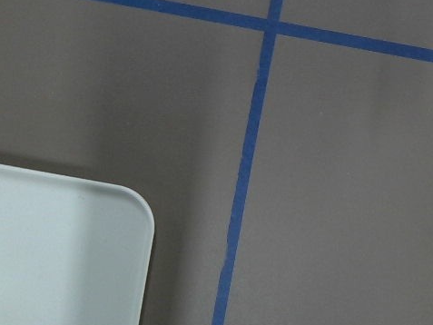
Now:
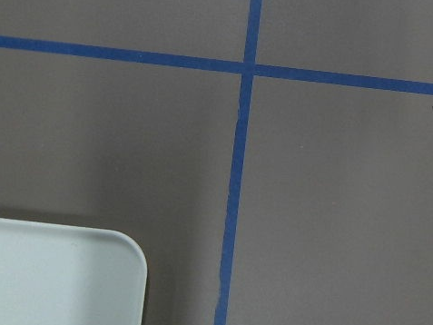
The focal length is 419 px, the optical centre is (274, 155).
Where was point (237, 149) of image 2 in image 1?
[253, 110]
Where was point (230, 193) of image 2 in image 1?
[243, 156]
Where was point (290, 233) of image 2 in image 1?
[302, 201]
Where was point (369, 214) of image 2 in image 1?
[385, 188]
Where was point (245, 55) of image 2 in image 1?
[270, 12]
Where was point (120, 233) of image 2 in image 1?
[127, 189]
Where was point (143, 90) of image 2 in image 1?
[159, 41]
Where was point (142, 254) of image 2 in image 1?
[150, 211]
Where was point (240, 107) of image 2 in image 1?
[259, 67]
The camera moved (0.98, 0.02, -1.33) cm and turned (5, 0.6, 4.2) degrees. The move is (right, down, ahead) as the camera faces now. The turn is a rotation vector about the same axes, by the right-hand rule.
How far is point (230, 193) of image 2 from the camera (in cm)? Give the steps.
Same point in image 1: (243, 156)
Lens distortion: small
Without the rotation = (243, 156) rotated by (-5, -0.6, -4.2) degrees = (240, 195)
Parallax in x = 240 - 230 = 10 px
Pixels from centre = 240 - 274 = -34 px
Depth = (focal length * move right - pixels from centre * move ahead) / parallax = (419 * 0.98 - (-34) * (-1.33)) / 10 = (410.62 - 45.22) / 10 = 365.4 / 10 = 36.5 cm
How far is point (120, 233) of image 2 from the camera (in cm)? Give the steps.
Same point in image 1: (127, 189)
Lens distortion: small
Without the rotation = (127, 189) rotated by (-5, -0.6, -4.2) degrees = (125, 237)
Parallax in x = 125 - 120 = 5 px, too small to triangulate
Estimated depth: about 35.2 cm
